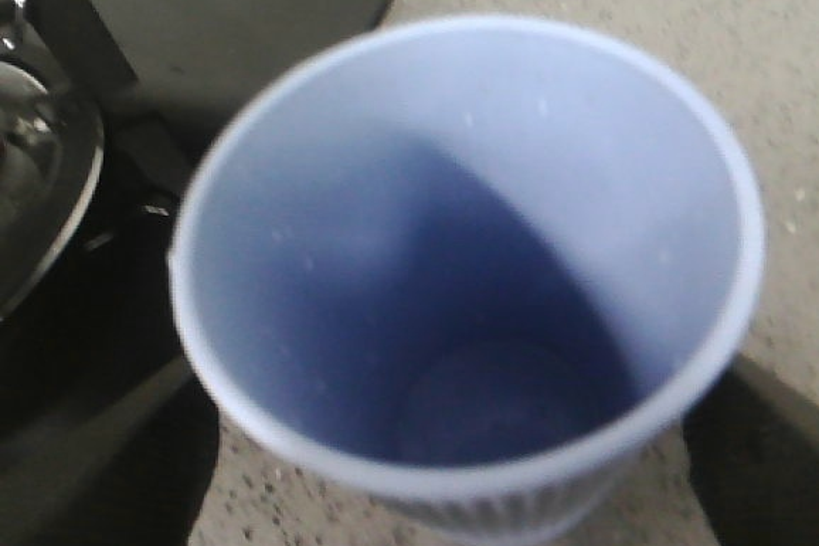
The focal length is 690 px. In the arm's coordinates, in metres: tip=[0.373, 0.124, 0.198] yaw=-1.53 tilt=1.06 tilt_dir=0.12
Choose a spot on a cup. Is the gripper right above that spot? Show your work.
Cup: pixel (468, 253)
Spot straight below the gripper: (506, 519)
Error right in the picture ≈ -0.001 m
Error up in the picture ≈ 0.046 m
Picture right, in the arm's axes = (cos(yaw), sin(yaw)) = (cos(-1.53), sin(-1.53)) = (0.041, -0.999)
Picture up, in the arm's axes = (-sin(yaw), cos(yaw)) = (0.999, 0.041)
Move = error right × picture right + error up × picture up = -0.001 × (0.041, -0.999) + 0.046 × (0.999, 0.041) = (0.046, 0.003) m
Goal = tip + move = (0.373, 0.124) + (0.046, 0.003) = (0.419, 0.127) m
Length of the move = √(0.046² + 0.003²) = 0.046 m
Lined up (within 0.02 m)? 0.046 ≥ 0.02, so no
